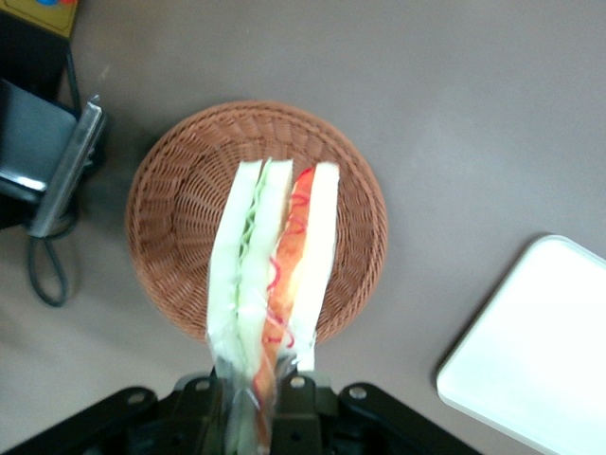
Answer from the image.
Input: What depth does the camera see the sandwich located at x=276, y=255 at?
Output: 13.7 centimetres
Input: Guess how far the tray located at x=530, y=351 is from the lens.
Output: 49.7 centimetres
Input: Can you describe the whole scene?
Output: A black gripper at the bottom holds a wrapped sandwich over a round brown basket on a grey surface. A white, round-cornered object is partly visible on the right. On the left there is dark equipment with a metallic part and a looped black cable.
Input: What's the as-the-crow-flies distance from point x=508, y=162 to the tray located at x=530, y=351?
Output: 26.0 centimetres
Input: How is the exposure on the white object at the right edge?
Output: Very bright, nearly washed out
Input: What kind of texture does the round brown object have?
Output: Woven, like wicker
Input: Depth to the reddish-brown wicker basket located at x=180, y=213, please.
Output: 44.8 centimetres
